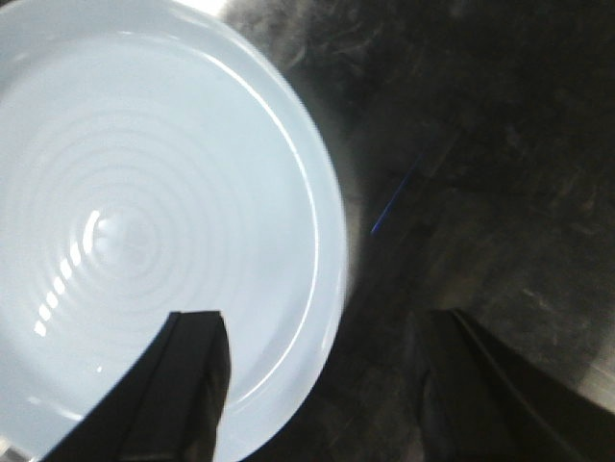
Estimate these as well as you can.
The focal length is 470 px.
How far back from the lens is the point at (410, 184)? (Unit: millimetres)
Approximately 176mm
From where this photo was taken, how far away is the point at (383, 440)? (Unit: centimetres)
Approximately 18.3cm
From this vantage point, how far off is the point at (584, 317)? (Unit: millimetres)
Approximately 166mm
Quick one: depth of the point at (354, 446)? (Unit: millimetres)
Approximately 185mm
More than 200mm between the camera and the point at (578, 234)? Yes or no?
No
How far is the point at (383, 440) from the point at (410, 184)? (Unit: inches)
Approximately 3.9in
